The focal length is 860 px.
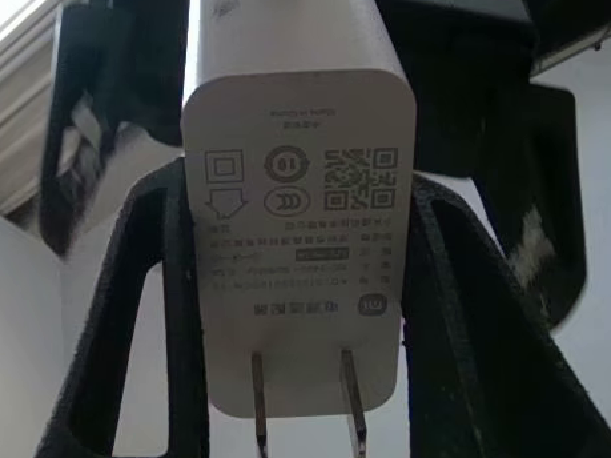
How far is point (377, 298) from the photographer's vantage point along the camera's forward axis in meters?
0.124

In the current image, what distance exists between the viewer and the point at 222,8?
0.408 feet

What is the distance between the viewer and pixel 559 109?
218mm

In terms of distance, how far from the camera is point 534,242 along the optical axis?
0.657ft

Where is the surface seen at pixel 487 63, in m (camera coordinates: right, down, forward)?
(0.047, -0.043, 0.229)

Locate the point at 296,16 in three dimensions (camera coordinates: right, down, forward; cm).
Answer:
(-0.2, -3.0, 12.1)

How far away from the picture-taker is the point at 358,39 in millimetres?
115

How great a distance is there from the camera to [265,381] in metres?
0.130

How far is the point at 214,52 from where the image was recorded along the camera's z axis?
114mm

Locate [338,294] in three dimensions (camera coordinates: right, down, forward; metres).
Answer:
(0.004, 0.009, 0.124)

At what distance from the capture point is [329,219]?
0.118m

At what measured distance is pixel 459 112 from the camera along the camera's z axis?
0.771ft
